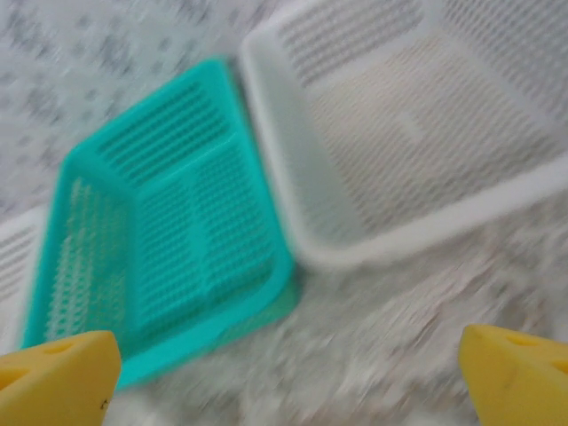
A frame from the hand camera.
1. How far off is the point at x=285, y=394 from the teal basket @ x=90, y=267 (cm)?
26.1
2. the depth at the teal basket @ x=90, y=267 (cm)?
39.1
3. The point at x=75, y=140 or the point at x=289, y=379: which one is nearer the camera?
point at x=289, y=379
4. How far does the point at x=500, y=374 lie from the point of view of this shot (cm)?
7.8
